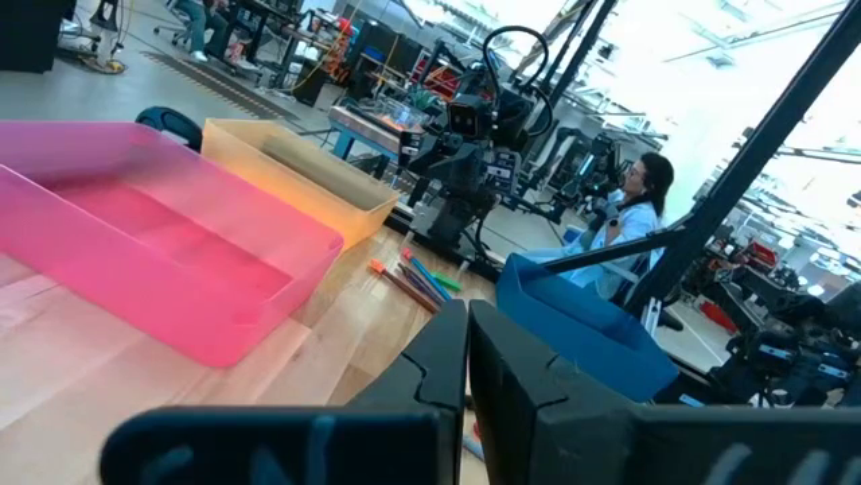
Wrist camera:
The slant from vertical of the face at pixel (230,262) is 89 degrees.
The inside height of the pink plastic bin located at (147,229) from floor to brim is 6.3 cm.
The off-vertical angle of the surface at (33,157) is 1 degree.
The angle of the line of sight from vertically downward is 73 degrees.
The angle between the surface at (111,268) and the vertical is 7 degrees.
